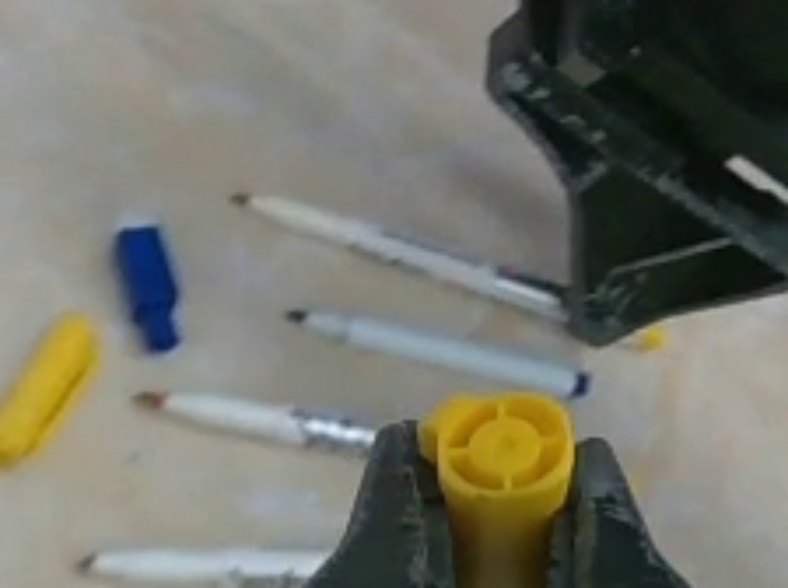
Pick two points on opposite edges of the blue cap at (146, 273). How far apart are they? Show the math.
Actual span: about 3.5 cm
Opposite edges: (130, 226), (171, 348)
Apparent span = sqrt((171 - 130)^2 + (348 - 226)^2) = 129 px
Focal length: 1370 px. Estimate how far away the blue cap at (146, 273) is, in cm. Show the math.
Depth = focal length * actual span / apparent span = 1370 * 3.5 / 129 = 37.2 cm
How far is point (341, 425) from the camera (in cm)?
35.5
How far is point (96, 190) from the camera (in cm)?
37.9
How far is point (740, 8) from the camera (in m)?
0.304
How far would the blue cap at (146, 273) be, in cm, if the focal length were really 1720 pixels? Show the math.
Depth = focal length * actual span / apparent span = 1720 * 3.5 / 129 = 46.7 cm
